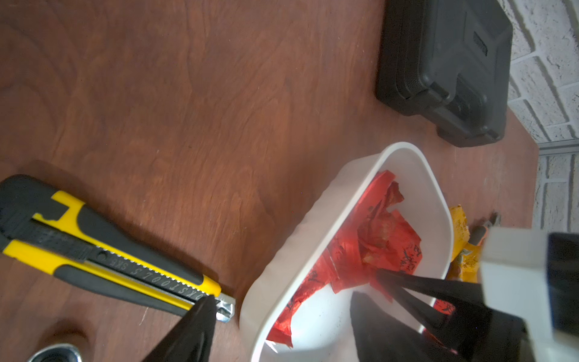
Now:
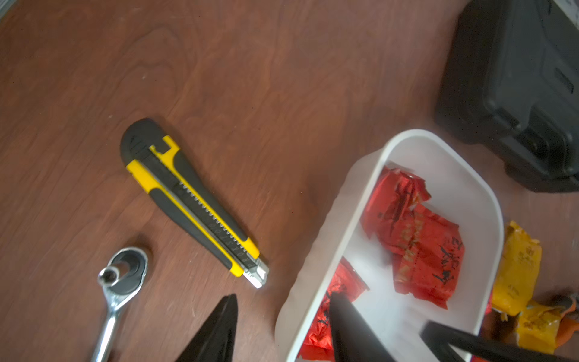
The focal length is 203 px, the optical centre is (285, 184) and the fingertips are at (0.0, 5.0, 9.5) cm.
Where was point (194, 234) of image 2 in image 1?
[134, 300]
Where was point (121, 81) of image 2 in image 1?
out of view
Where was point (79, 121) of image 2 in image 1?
out of view
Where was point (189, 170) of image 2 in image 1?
[105, 225]
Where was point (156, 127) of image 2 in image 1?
[37, 184]
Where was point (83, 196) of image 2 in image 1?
out of view
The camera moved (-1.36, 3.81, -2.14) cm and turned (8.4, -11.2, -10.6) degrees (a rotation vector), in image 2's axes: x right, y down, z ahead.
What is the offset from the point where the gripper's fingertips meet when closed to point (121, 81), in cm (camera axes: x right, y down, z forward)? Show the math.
Same point in image 1: out of view, so can't triangulate
Depth by eye ≈ 17.3 cm
Right of the camera ≈ -14.1 cm
Down from the camera ≈ -8.2 cm
Offset = (right, down, depth) - fingertips = (-14.1, -8.2, 17.3) - (0.0, 5.0, 9.5) = (-14.1, -13.2, 7.8) cm
If I closed now, would that point be between the fingertips? no
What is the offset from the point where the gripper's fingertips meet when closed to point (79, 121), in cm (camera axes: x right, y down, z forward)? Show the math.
Same point in image 1: out of view, so can't triangulate
Depth by eye ≈ 16.3 cm
Right of the camera ≈ -16.6 cm
Down from the camera ≈ -4.8 cm
Offset = (right, down, depth) - fingertips = (-16.6, -4.8, 16.3) - (0.0, 5.0, 9.5) = (-16.6, -9.8, 6.8) cm
If I closed now, would that point be between the fingertips? no
